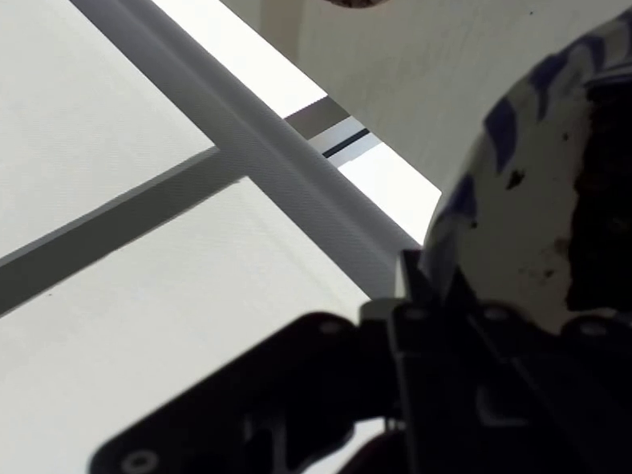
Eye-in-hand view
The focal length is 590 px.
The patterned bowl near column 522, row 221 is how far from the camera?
I'd say 17.7 centimeters.
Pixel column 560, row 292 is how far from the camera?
I'd say 19.4 centimeters.
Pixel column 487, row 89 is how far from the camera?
I'd say 43.9 centimeters.
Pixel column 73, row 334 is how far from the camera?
I'd say 51.9 centimeters.
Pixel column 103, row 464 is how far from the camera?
I'd say 8.3 centimeters.
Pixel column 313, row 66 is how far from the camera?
I'd say 57.2 centimeters.
